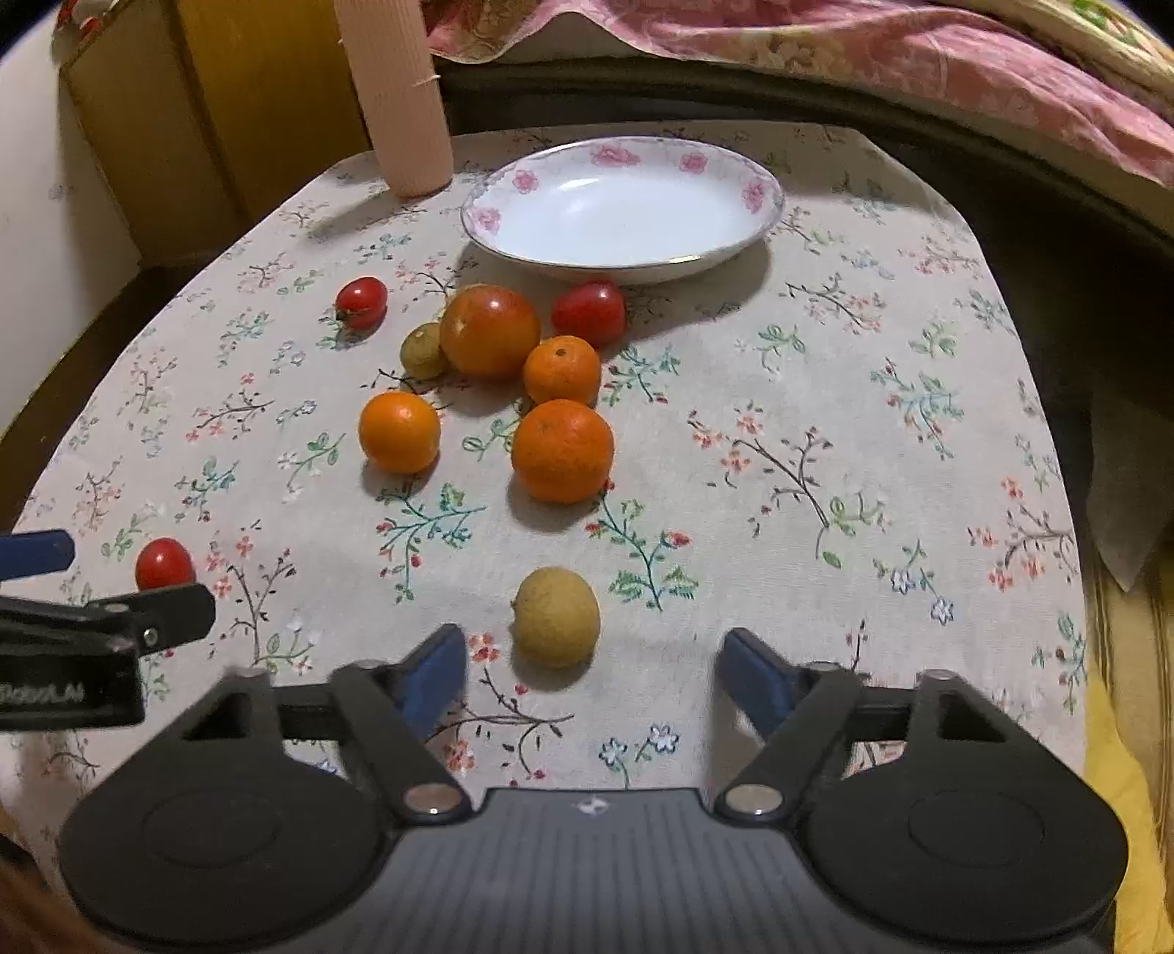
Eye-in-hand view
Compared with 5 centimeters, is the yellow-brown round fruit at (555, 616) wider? no
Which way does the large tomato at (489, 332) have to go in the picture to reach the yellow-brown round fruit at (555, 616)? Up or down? down
